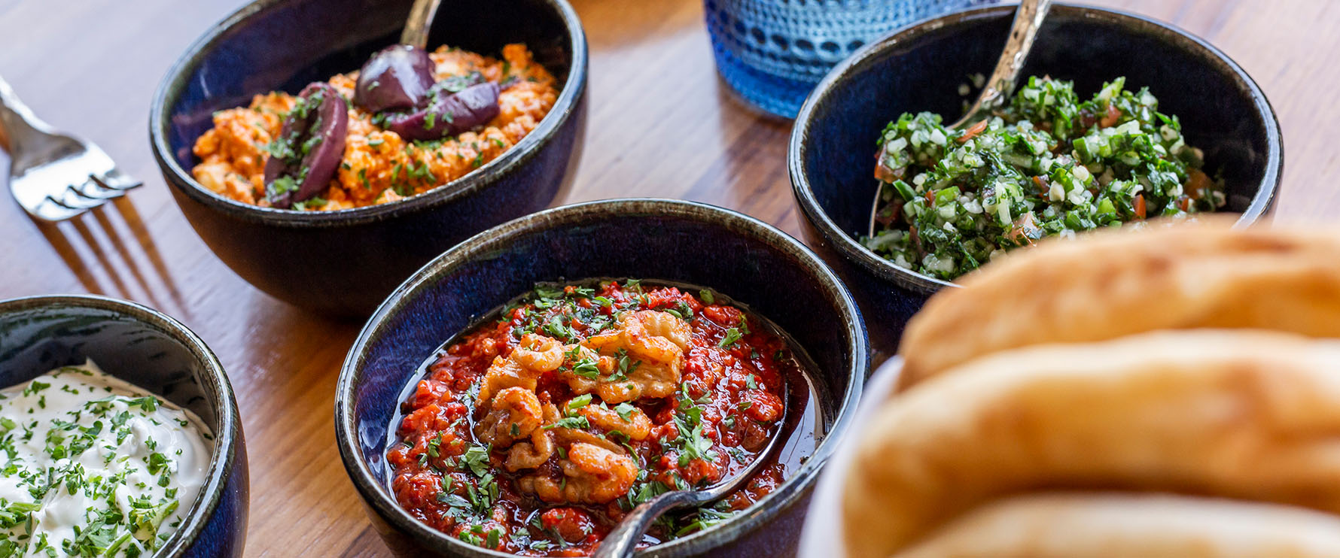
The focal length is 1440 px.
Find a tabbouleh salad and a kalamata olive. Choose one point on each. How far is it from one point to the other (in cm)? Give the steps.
Tabbouleh salad: at (1030, 175), depth ≈ 28.4 cm
Kalamata olive: at (307, 146), depth ≈ 31.9 cm
Gap across the image ≈ 15.1 cm
Depth gap = 31.9 - 28.4 = 3.5 cm
Straight-line distance = √(gap across the image² + depth gap²) = √(15.1² + 3.5²) = 15.5 cm
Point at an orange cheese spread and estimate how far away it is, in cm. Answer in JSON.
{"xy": [374, 144], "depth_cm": 31.5}
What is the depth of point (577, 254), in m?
0.292
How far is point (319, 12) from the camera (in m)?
0.360
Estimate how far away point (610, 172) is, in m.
0.350
